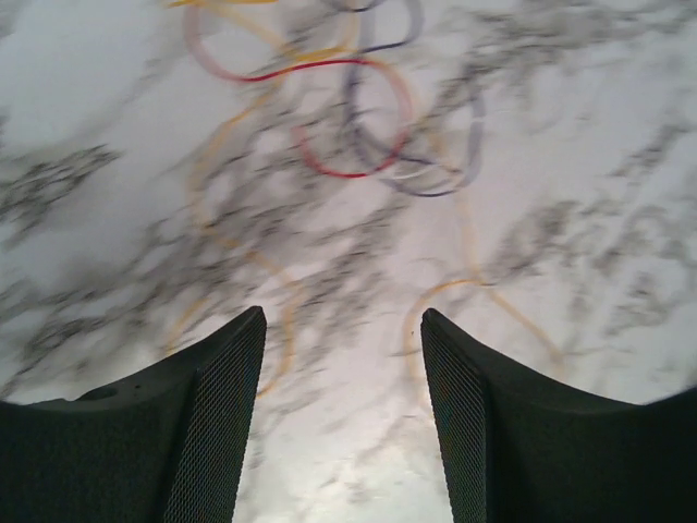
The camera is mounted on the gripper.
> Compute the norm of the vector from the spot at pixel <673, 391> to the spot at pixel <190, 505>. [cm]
About 37.5 cm apart.
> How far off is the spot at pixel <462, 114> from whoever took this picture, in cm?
Depth: 29.4 cm.
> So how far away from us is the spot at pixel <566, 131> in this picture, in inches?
The spot at pixel <566, 131> sits about 12.5 in away.
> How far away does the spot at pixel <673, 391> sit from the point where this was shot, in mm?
Depth: 324 mm.
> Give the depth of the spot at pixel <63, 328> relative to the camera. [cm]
It's about 21.6 cm away.
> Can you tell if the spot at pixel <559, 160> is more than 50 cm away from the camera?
no
